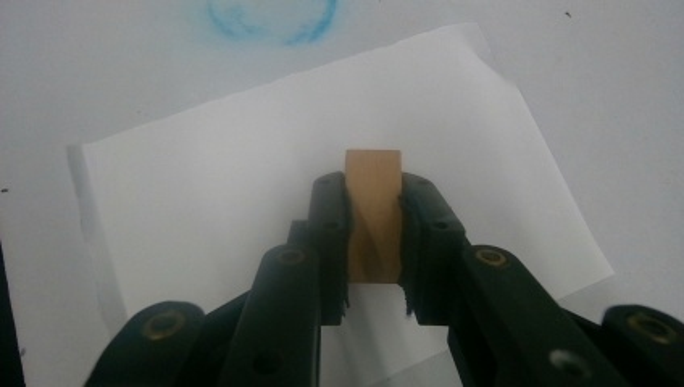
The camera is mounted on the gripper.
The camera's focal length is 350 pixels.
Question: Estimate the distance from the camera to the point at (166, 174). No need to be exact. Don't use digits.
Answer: eleven centimetres

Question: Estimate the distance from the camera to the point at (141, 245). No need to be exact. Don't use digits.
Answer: eleven centimetres

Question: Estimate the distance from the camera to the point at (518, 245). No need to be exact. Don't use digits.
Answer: eleven centimetres

